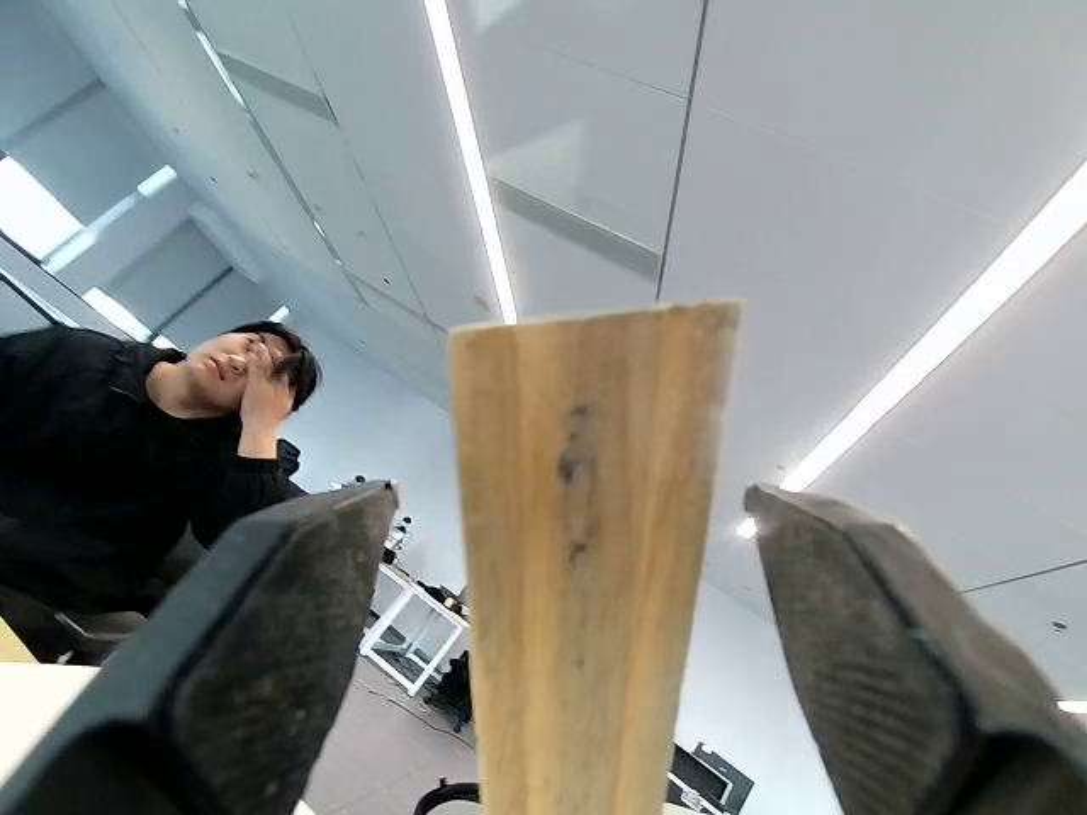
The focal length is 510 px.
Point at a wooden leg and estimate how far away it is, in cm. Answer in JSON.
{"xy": [586, 416], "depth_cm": 8.2}
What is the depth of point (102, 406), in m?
0.908
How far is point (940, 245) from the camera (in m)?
1.497
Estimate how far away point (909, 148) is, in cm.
134.2
